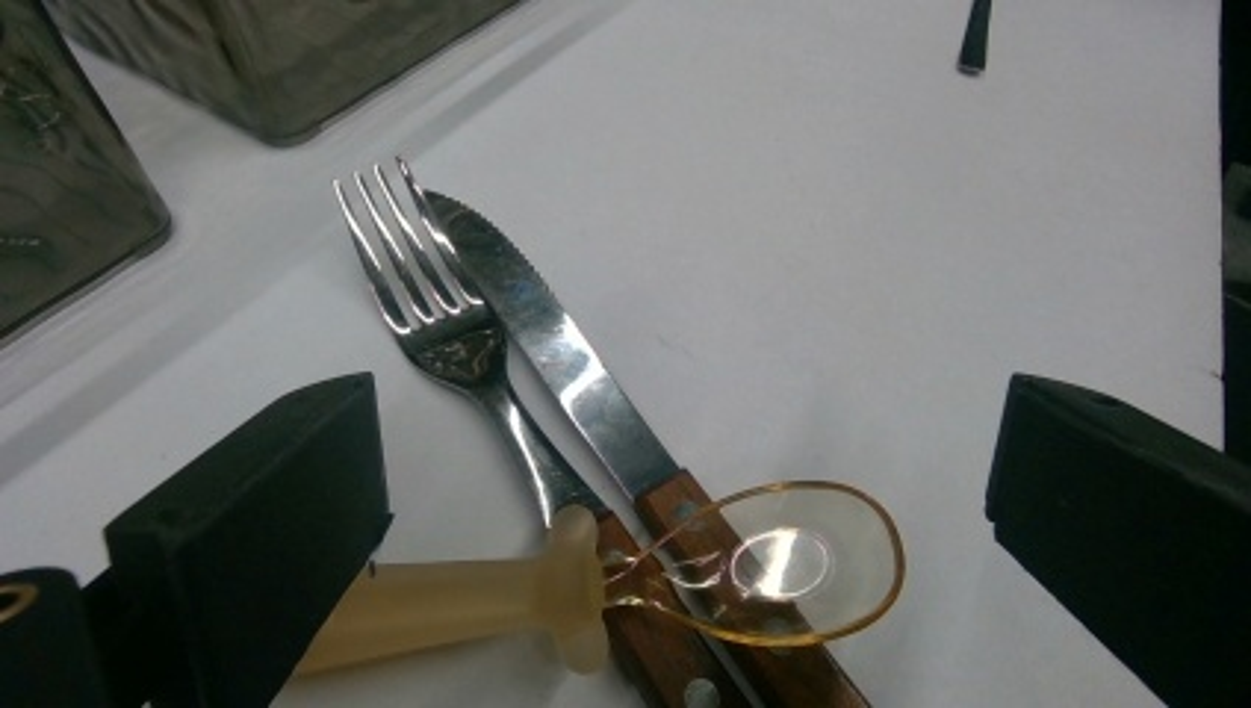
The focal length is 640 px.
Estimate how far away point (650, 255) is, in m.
0.180
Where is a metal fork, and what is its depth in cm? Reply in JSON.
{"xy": [441, 320], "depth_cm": 15.5}
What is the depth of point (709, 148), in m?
0.210
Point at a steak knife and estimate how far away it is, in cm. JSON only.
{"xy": [798, 677], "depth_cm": 10.8}
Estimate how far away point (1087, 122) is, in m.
0.242
